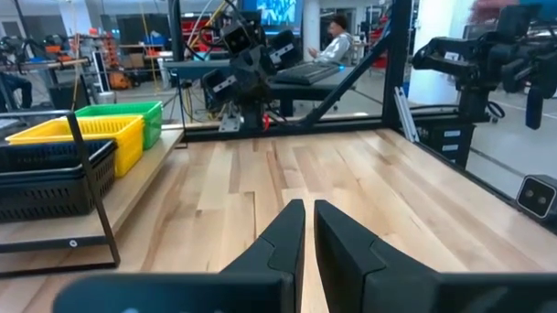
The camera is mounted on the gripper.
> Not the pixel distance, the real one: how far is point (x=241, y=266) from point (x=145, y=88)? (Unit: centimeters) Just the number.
547.8
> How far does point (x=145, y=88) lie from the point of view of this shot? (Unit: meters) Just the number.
4.944
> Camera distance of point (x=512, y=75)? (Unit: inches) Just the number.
26.0
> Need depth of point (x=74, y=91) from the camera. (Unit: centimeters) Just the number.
421.6
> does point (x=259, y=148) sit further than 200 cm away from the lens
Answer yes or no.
no
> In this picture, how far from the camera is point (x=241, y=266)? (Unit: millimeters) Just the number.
60
